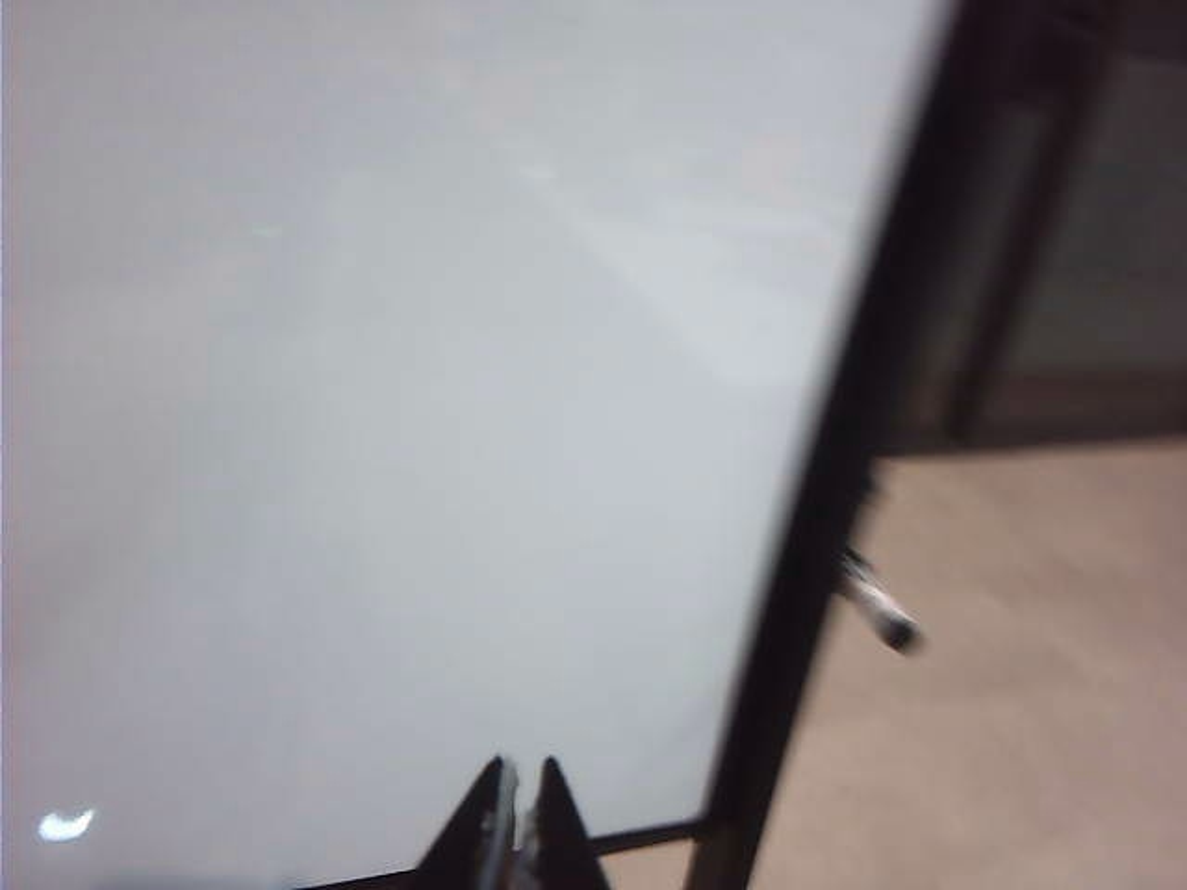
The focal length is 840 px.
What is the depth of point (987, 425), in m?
2.419
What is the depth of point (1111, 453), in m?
2.735
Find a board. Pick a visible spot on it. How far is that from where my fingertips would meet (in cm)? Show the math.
Where the fingertips would meet: at (525, 770), depth ≈ 9.6 cm
Board: at (408, 408), depth ≈ 32.4 cm
Forward = object depth − fingertip depth = 32.4 − 9.6 = 22.8 cm
Right of the fingertips ≈ -6.6 cm
Down from the fingertips ≈ -5.0 cm
Straight-line distance = √(forward² + right² + down²) = √(22.8² + (-6.6)² + (-5.0)²) = 24.3 cm
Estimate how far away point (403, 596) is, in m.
0.363
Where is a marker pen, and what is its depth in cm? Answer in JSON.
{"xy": [883, 614], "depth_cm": 40.1}
